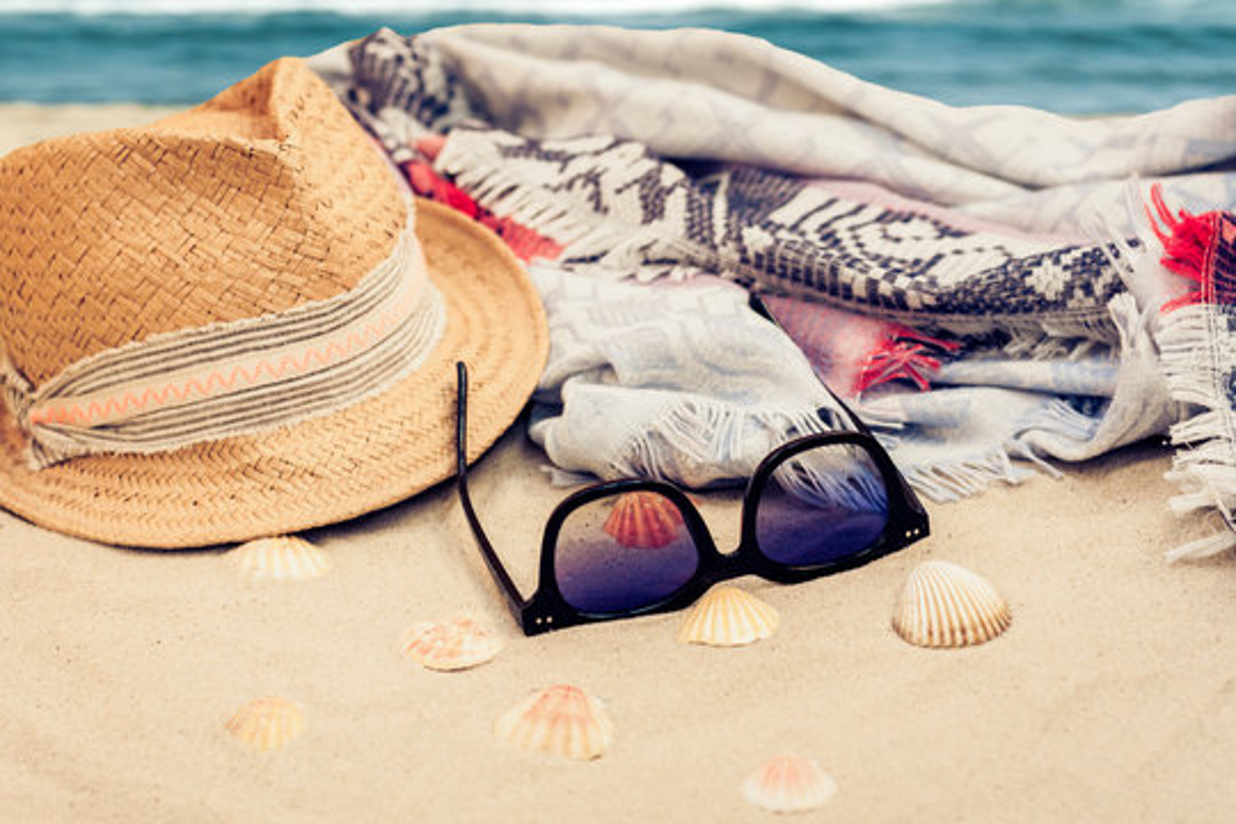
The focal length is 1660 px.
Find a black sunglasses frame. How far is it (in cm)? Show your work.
Position in the image: (708, 555)
Opposite edges: (479, 545), (923, 509)
Size in the image = sqrt((923 - 479)^2 + (545 - 509)^2) = 445 px
True size: about 15.0 cm
Depth = focal length * true size / size in the image = 1660 * 15.0 / 445 = 56.0 cm
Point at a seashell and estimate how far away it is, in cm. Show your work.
Position in the image: (557, 724)
Opposite edges: (497, 719), (612, 726)
Size in the image = sqrt((612 - 497)^2 + (726 - 719)^2) = 115 px
True size: about 3.5 cm
Depth = focal length * true size / size in the image = 1660 * 3.5 / 115 = 50.5 cm
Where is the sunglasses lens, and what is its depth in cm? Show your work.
Position in the image: (623, 552)
Opposite edges: (555, 577), (690, 532)
Size in the image = sqrt((690 - 555)^2 + (577 - 532)^2) = 142 px
True size: about 4.8 cm
Depth = focal length * true size / size in the image = 1660 * 4.8 / 142 = 56.1 cm
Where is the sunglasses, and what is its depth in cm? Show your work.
Position in the image: (680, 548)
Opposite edges: (488, 566), (914, 497)
Size in the image = sqrt((914 - 488)^2 + (566 - 497)^2) = 432 px
True size: about 14.5 cm
Depth = focal length * true size / size in the image = 1660 * 14.5 / 432 = 55.7 cm
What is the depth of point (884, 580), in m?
0.565
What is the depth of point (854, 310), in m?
0.672
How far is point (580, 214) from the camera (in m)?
0.752
